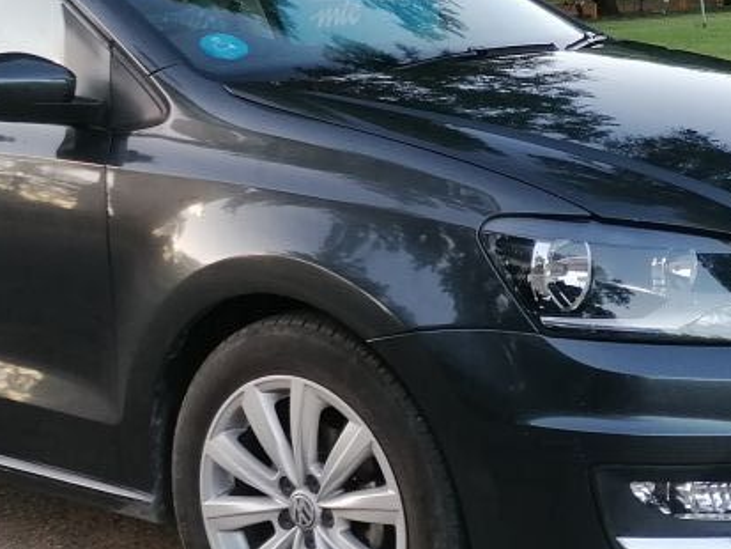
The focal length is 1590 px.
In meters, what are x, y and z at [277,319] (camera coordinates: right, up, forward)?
(-0.18, -0.09, 3.32)

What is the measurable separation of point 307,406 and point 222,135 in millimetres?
630

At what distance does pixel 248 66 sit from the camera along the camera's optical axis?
12.2 feet

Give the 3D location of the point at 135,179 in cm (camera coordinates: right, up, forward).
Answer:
(-51, 21, 354)

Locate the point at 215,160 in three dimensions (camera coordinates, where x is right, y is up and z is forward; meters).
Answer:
(-0.33, 0.25, 3.44)

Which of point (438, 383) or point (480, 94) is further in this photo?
point (480, 94)

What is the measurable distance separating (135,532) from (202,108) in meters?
1.47

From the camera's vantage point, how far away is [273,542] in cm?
340

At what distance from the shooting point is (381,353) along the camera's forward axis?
122 inches

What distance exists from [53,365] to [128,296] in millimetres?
324

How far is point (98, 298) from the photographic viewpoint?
362cm

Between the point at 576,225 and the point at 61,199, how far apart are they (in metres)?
1.28

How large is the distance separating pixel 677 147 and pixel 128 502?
1.47m

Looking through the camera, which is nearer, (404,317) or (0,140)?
(404,317)

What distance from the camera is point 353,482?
128 inches

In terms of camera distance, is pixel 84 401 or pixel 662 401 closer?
pixel 662 401

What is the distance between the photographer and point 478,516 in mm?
3044

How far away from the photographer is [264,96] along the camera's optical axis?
3.54 meters

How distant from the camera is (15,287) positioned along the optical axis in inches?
149

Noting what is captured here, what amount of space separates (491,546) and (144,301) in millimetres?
978

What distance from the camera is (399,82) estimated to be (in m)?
3.74
